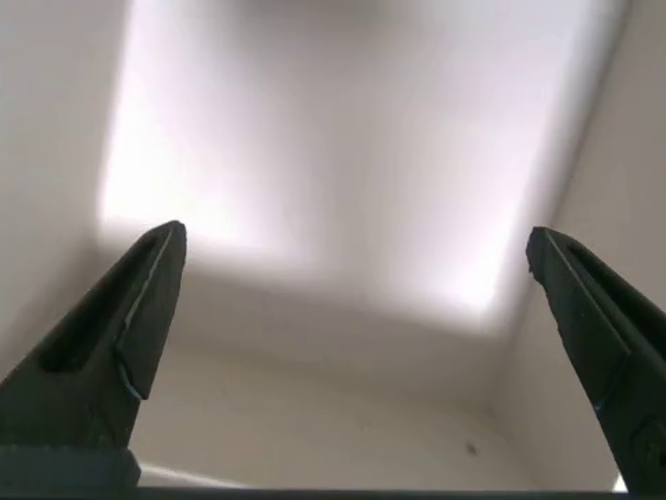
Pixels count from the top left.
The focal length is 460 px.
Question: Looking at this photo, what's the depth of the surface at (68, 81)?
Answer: around 8.9 inches

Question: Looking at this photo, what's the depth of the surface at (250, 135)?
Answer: around 11.4 inches

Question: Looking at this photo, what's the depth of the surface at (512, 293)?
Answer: around 12.6 inches

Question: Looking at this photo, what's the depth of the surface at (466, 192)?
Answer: around 11.8 inches

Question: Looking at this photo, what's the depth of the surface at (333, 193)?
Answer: around 11.8 inches

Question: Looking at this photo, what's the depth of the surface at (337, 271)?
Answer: around 12.6 inches

